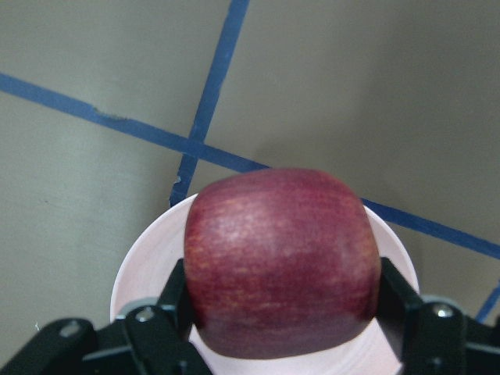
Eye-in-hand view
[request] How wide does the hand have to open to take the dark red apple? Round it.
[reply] roughly 7 centimetres
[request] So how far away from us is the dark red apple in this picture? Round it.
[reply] roughly 12 centimetres
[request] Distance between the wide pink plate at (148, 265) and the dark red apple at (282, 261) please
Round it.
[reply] roughly 13 centimetres
